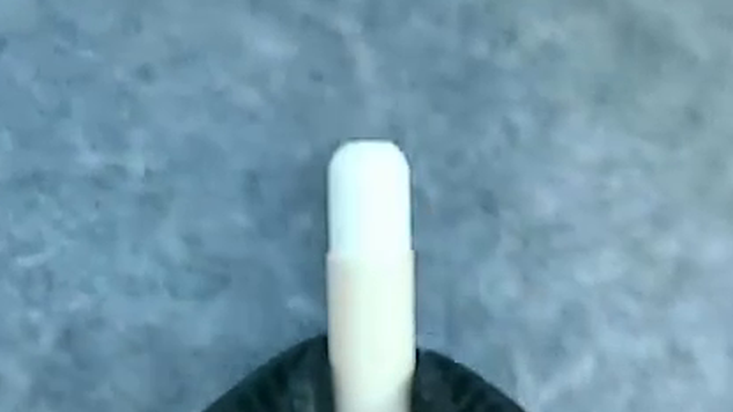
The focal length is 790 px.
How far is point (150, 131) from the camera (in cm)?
13.3
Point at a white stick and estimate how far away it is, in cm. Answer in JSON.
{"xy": [369, 173], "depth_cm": 12.8}
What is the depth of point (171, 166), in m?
0.13
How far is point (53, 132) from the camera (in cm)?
13.2
